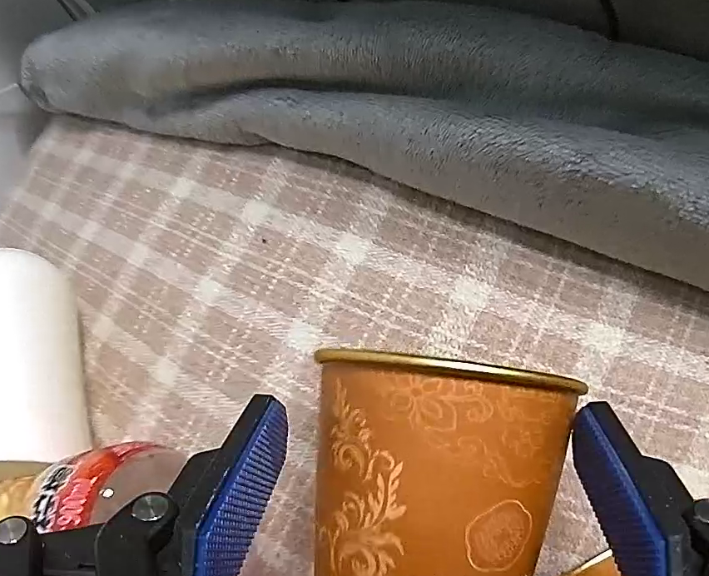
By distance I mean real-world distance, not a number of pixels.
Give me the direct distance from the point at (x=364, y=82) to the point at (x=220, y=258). The distance separating the point at (x=364, y=82) and the point at (x=220, y=258) is roughly 9 cm.
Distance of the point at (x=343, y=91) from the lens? Seen from the camera, the point at (x=343, y=91) lies at a depth of 18 cm.
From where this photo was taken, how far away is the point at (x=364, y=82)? The camera's distance to the point at (x=364, y=82) comes out to 17 cm.
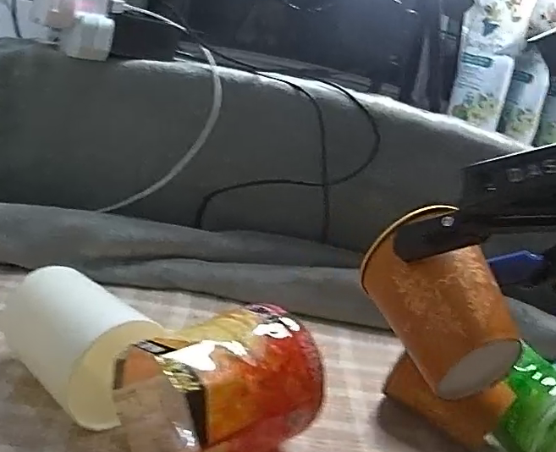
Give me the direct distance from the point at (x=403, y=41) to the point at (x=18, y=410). The distance separating the point at (x=403, y=41) and the point at (x=18, y=410) is roughly 50 cm.
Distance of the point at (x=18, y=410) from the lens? Seen from the camera, the point at (x=18, y=410) lies at a depth of 26 cm.
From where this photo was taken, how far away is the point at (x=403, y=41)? The camera's distance to the point at (x=403, y=41) comes out to 53 cm.
